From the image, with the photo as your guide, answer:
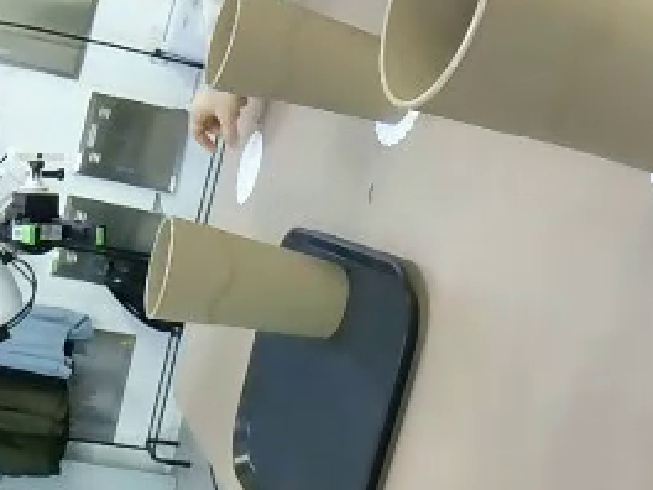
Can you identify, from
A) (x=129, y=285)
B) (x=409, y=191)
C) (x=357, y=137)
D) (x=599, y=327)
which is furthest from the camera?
(x=129, y=285)

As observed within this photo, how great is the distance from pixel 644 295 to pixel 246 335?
64.6 centimetres

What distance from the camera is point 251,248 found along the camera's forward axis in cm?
72.3

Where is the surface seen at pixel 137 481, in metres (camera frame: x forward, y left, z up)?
(4.526, 0.995, -1.233)

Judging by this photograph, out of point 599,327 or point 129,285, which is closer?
point 599,327

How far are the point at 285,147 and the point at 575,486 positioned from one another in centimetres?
66.5

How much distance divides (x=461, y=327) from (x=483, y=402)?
61mm

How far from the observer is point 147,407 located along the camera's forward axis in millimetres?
4591

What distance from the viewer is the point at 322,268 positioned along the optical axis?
2.475 feet

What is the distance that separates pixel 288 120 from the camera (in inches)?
40.93

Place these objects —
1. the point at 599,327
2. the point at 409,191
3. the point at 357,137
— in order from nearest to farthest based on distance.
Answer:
the point at 599,327 → the point at 409,191 → the point at 357,137

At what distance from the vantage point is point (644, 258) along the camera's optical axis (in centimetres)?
42.4

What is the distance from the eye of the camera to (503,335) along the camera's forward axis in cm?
52.6

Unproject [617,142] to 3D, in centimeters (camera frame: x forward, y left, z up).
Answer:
(34.3, -11.5, 4.3)

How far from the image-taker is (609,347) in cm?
43.4

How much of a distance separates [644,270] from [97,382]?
434.8cm

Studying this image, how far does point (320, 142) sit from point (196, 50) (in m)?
3.694

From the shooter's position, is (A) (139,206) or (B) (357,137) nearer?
(B) (357,137)

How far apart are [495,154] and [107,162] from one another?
4020 millimetres

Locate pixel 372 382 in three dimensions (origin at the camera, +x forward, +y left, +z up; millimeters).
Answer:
(669, -35, -103)

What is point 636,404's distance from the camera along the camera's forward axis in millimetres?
406

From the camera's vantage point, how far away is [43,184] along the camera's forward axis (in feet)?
3.880

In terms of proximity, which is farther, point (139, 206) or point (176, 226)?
point (139, 206)
